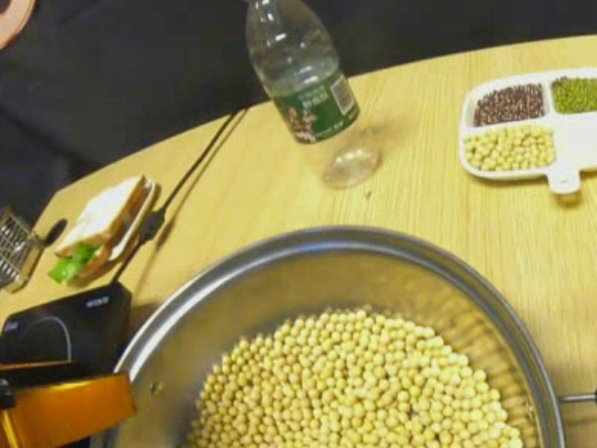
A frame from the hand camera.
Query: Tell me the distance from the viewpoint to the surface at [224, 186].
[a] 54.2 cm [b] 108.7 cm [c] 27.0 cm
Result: [a]
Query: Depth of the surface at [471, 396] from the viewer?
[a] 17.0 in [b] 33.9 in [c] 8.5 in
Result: [c]
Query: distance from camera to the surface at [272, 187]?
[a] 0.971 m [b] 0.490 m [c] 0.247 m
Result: [b]
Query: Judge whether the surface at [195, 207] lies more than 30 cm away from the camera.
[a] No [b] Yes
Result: [b]
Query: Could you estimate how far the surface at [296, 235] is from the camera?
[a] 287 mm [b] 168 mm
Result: [a]
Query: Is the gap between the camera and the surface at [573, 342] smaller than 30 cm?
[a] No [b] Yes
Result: [b]
